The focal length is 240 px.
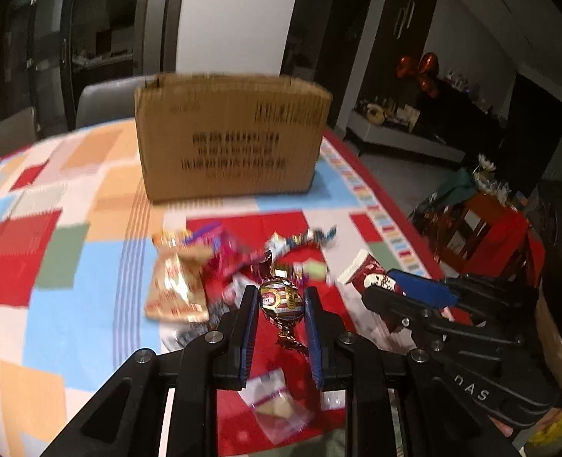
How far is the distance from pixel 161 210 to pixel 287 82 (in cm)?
29.0

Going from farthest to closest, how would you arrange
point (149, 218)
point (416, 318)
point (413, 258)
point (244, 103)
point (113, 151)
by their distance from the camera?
point (113, 151) → point (413, 258) → point (149, 218) → point (244, 103) → point (416, 318)

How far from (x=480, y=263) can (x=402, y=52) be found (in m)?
2.445

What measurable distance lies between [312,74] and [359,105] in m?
1.305

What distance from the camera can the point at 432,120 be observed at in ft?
7.632

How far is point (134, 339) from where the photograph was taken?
0.170 m

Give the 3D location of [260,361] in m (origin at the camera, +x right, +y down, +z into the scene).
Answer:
(-0.018, 0.116, 0.184)

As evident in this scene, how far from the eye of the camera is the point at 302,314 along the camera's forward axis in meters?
0.115

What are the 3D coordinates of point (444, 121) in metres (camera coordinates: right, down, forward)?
(2.148, -1.427, 2.339)

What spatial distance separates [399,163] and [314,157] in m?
2.568

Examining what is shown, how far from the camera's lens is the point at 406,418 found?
1.92 inches

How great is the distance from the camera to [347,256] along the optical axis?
0.289 m

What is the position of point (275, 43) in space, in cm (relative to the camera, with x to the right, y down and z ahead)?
(-3.2, -102.9, 102.4)

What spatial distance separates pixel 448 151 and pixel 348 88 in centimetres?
157.9

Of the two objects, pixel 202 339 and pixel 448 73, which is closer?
pixel 202 339

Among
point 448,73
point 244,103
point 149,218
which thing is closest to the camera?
point 244,103

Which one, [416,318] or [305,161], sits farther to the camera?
[305,161]

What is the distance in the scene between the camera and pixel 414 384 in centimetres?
5.3

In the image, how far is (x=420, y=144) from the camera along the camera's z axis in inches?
90.38

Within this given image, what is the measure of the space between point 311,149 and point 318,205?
3.44 inches

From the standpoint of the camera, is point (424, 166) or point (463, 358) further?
point (424, 166)

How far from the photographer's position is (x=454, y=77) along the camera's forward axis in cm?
191.4

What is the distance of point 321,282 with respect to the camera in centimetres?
25.5
